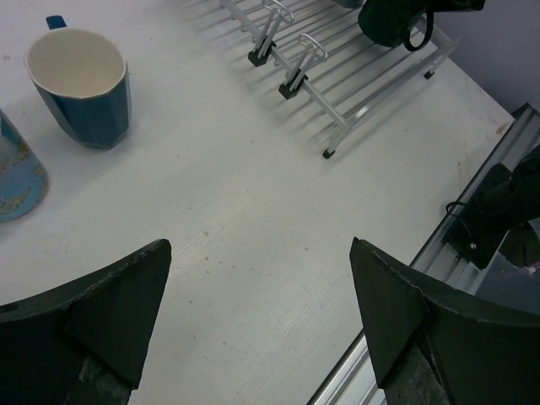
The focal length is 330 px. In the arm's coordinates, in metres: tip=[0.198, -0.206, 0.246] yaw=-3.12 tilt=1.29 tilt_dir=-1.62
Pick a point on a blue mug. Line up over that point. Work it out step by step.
Blue mug: at (78, 69)
Where the gripper would land: (210, 317)
Offset right in the image ≈ -0.149 m
Offset up in the image ≈ 0.201 m
Image right, in the arm's axes = (cos(yaw), sin(yaw)) = (cos(-3.12), sin(-3.12)) = (-1.000, -0.022)
Image up, in the arm's axes = (-sin(yaw), cos(yaw)) = (0.022, -1.000)
Move = offset right × image right + offset up × image up = -0.149 × (-1.000, -0.022) + 0.201 × (0.022, -1.000) = (0.153, -0.198) m
New position = tip + move = (0.198, -0.206) + (0.153, -0.198) = (0.351, -0.404) m
Length of the move = √(0.153² + (-0.198)²) = 0.250 m
Lined up before moving (within 0.02 m)? 0.250 ≥ 0.02, so no
